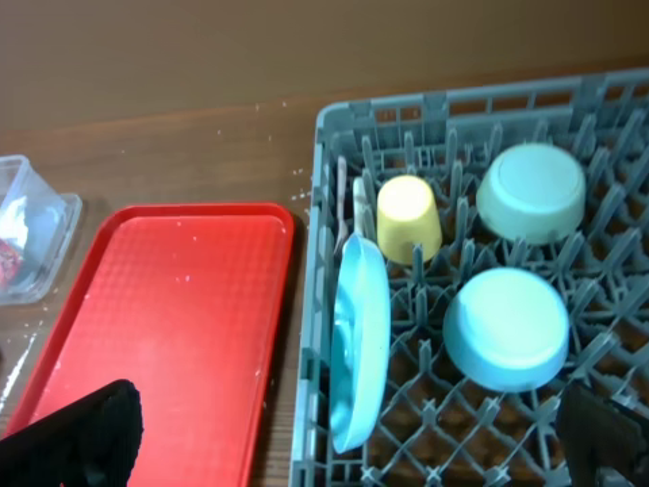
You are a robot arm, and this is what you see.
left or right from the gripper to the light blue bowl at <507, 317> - Right.
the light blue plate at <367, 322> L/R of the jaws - Right.
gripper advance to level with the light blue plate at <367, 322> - 17.7 cm.
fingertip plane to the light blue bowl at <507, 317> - 25.5 cm.
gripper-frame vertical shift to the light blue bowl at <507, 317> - Down: 15.1 cm.
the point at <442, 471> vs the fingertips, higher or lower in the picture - Lower.
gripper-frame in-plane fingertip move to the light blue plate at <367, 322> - Right: 1.1 cm, down: 10.3 cm.
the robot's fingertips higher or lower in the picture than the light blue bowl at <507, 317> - Lower.
